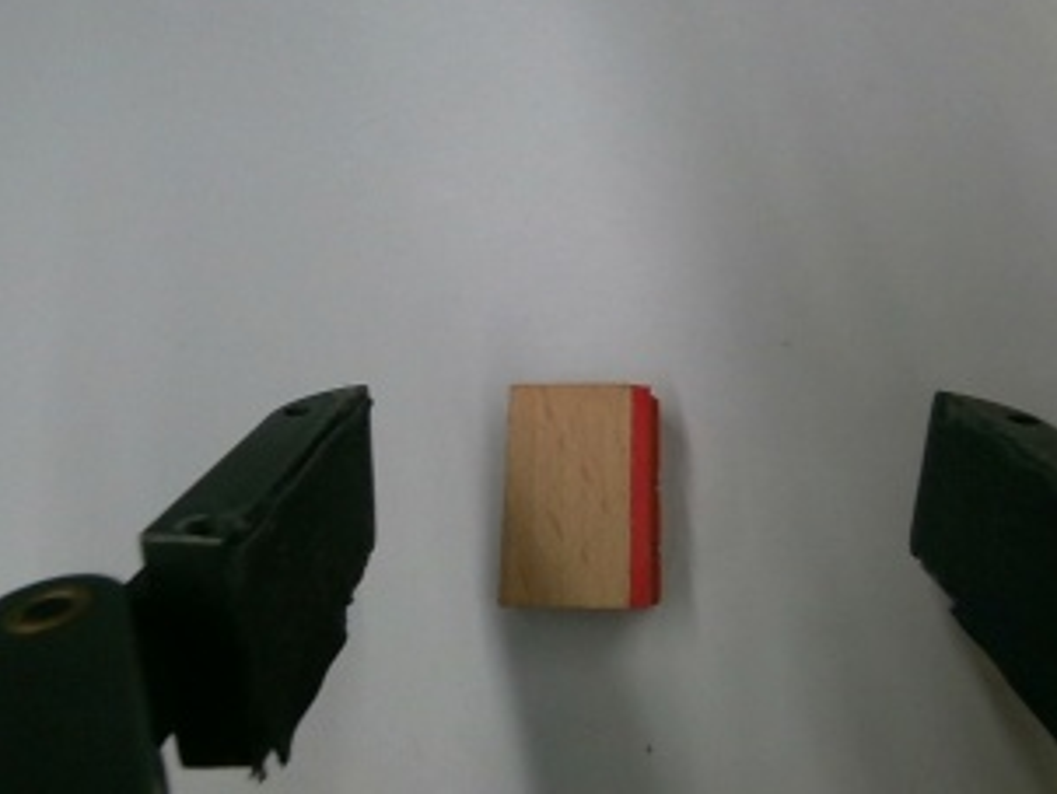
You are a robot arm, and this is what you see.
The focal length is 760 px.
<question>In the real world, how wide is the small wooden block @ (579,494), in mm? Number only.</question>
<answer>24</answer>
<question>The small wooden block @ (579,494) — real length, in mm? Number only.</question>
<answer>35</answer>
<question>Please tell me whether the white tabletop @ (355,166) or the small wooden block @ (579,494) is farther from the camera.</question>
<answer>white tabletop</answer>
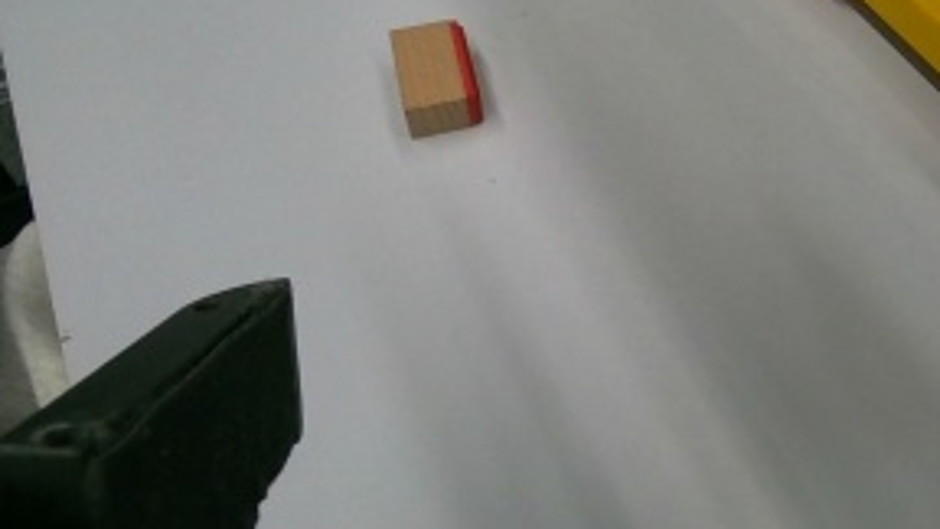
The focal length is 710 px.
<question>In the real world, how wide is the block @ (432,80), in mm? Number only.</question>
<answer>24</answer>
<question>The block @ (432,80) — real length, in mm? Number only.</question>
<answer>39</answer>
